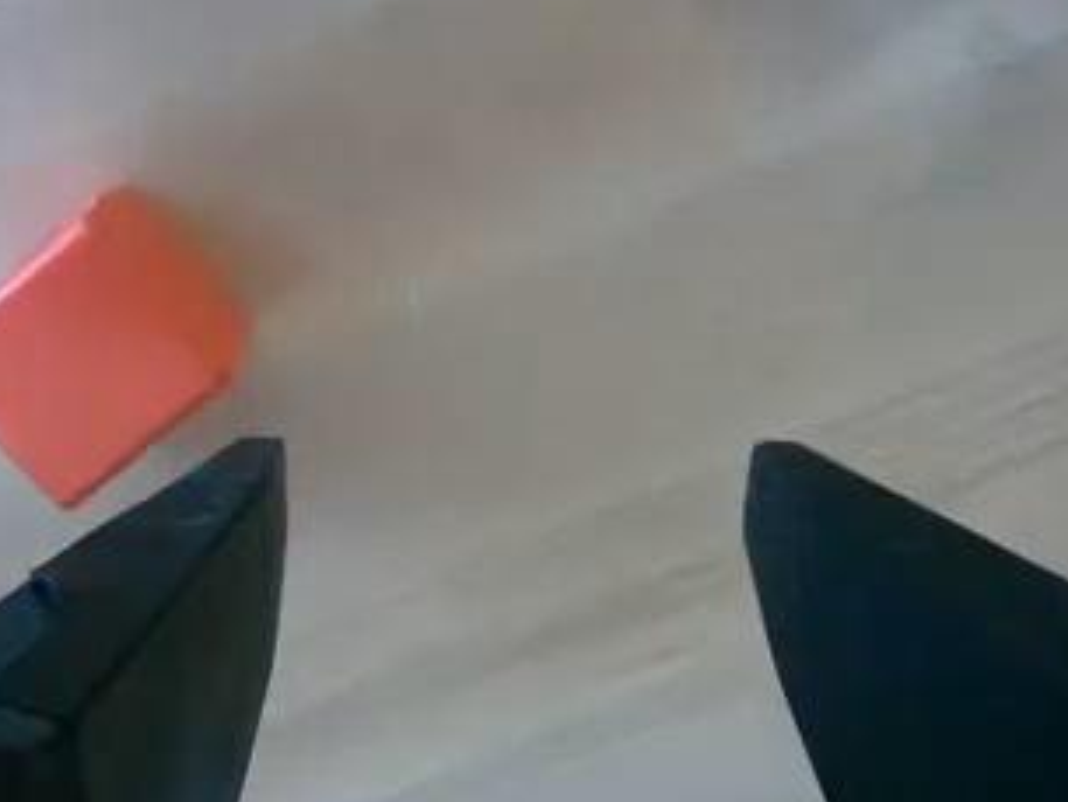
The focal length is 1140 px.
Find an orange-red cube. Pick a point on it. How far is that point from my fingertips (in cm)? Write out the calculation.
Where the fingertips would meet: at (540, 499), depth ≈ 11.0 cm
Orange-red cube: at (85, 344), depth ≈ 14.8 cm
Forward = object depth - fingertip depth = 14.8 - 11.0 = 3.8 cm
Right of the fingertips ≈ -5.6 cm
Down from the fingertips ≈ -1.3 cm
Distance = √(forward² + right² + down²) = √(3.8² + (-5.6)² + (-1.3)²) = 6.9 cm
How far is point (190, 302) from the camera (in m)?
0.159
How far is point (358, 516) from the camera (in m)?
0.188
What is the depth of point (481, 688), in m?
0.198
